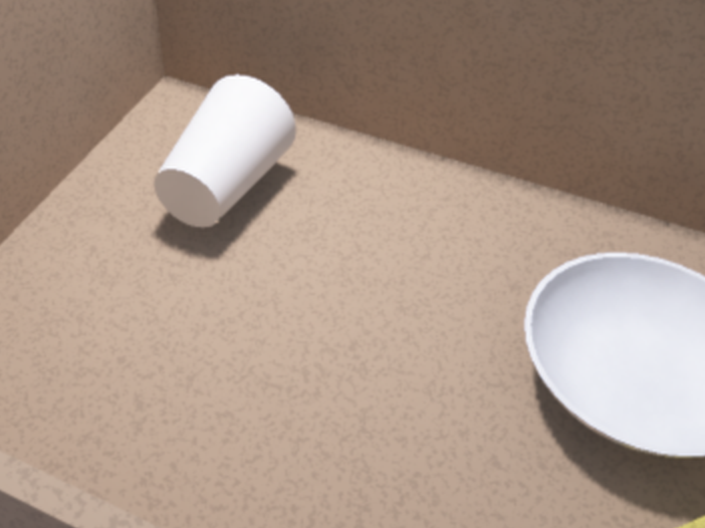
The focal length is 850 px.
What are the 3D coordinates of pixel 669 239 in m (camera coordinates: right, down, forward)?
(0.207, -0.017, 0.571)

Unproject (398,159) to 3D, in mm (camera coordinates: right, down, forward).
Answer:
(33, -76, 612)

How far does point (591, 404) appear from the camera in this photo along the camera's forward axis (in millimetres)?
480

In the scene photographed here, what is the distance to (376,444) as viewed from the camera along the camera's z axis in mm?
461

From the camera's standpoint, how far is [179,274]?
1.743 ft

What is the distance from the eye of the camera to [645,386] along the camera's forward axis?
0.489 metres

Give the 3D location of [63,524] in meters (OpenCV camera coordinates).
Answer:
(-0.085, 0.076, 0.252)

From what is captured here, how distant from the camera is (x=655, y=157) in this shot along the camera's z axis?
0.550m

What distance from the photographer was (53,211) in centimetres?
56.2

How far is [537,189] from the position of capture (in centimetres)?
59.7

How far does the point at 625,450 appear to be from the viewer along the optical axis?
18.39 inches

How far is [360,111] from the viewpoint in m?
0.615
